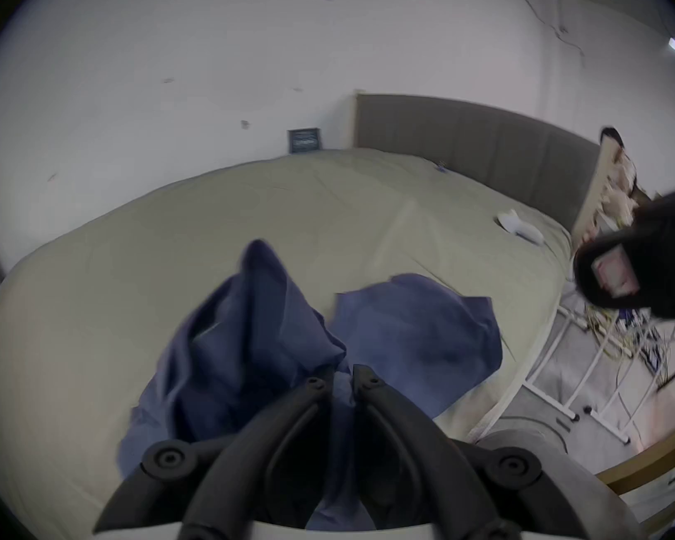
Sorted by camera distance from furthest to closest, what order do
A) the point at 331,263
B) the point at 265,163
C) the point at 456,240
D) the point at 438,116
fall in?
the point at 265,163, the point at 438,116, the point at 456,240, the point at 331,263

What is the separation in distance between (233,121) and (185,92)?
274 mm

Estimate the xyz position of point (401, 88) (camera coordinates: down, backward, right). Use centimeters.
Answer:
(-119.3, -120.1, 40.7)

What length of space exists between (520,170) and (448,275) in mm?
519

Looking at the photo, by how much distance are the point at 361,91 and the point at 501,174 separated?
0.888 meters

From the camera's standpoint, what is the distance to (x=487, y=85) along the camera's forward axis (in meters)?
1.078

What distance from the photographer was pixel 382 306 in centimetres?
22.4

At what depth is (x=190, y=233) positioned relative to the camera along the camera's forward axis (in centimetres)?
43.5

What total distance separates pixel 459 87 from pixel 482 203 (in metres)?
1.302

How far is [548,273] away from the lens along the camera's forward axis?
1.196 feet

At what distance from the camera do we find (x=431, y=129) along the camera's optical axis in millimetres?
748

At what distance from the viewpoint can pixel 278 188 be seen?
0.622 metres

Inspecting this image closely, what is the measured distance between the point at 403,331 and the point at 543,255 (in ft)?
1.557

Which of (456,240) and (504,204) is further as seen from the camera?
(504,204)

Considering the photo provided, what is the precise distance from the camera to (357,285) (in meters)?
0.330

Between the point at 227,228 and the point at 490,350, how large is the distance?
0.487 meters

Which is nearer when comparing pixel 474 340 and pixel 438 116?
pixel 474 340

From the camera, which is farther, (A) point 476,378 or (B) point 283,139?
(B) point 283,139

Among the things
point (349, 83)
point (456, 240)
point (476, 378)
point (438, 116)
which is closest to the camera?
point (476, 378)

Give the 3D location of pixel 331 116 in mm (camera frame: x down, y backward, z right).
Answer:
(-841, -1108, -40)

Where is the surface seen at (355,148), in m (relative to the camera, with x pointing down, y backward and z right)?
(-0.612, -1.075, 0.088)

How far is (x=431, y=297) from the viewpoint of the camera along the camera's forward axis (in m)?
0.227

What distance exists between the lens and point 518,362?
23.5 centimetres
